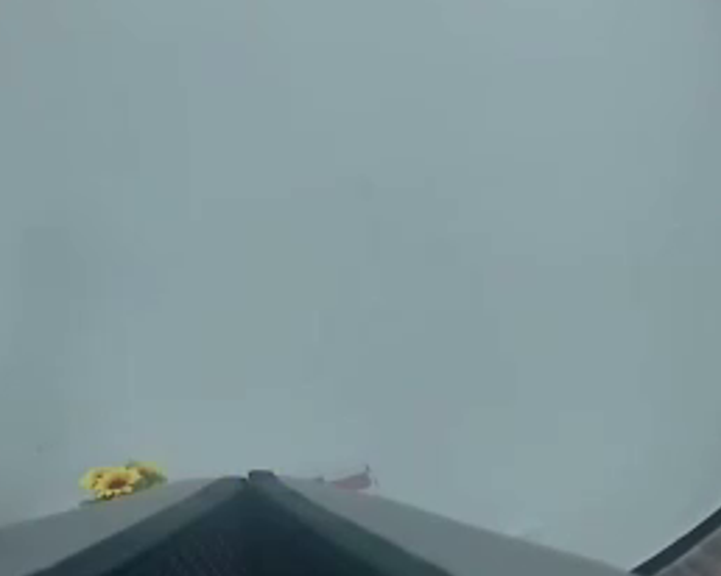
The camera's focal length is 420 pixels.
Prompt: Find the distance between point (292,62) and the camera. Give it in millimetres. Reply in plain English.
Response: That's 787 mm.

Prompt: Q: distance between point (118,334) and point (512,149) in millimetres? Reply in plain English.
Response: Somewhere around 914 mm.

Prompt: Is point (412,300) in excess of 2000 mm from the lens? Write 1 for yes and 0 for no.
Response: 0

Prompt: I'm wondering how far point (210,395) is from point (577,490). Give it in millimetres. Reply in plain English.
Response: That's roughly 902 mm.

